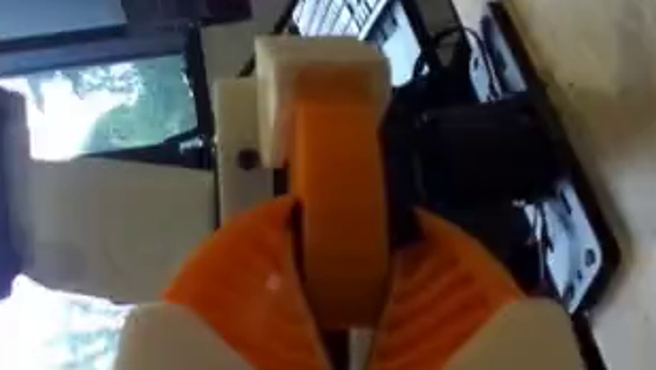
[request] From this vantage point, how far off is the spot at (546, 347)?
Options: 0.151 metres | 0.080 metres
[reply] 0.151 metres
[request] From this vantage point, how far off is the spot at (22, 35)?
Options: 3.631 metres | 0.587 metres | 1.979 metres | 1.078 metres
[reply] 3.631 metres
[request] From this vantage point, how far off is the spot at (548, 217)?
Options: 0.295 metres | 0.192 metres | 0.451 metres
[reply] 0.451 metres
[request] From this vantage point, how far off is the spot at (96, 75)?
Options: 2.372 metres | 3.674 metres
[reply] 3.674 metres
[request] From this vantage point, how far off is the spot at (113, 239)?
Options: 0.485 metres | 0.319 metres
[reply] 0.319 metres
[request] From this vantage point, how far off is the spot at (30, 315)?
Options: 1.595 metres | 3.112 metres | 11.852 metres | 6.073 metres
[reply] 3.112 metres
